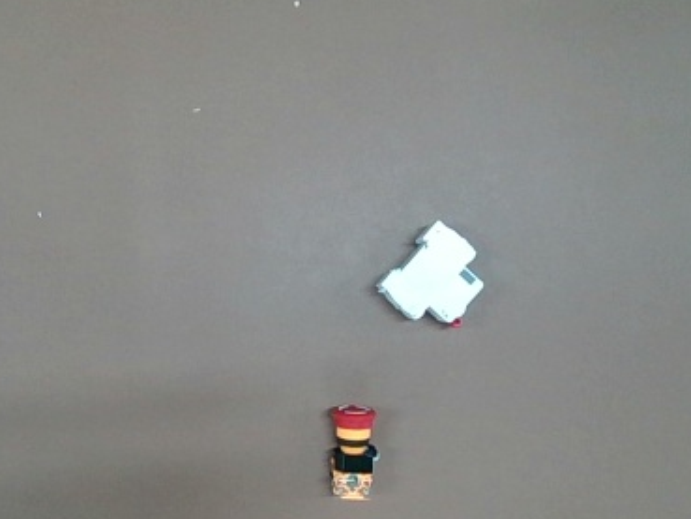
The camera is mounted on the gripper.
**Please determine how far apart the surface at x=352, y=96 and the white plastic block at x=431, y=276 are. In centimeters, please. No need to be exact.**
17

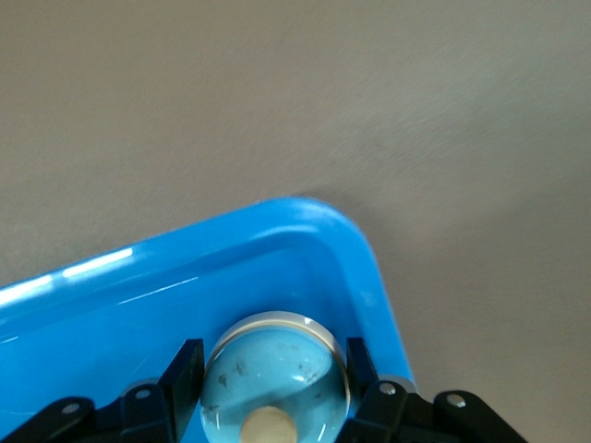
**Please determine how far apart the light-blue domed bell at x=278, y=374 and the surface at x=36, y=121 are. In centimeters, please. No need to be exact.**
16

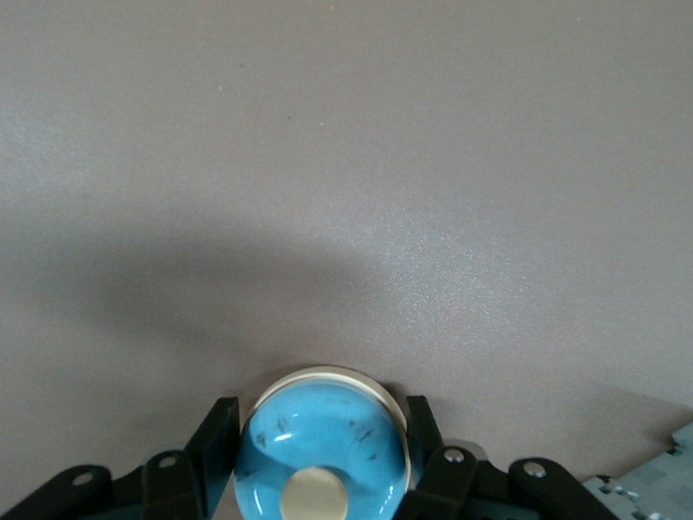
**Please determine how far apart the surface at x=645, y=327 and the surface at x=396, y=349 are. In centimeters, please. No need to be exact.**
10

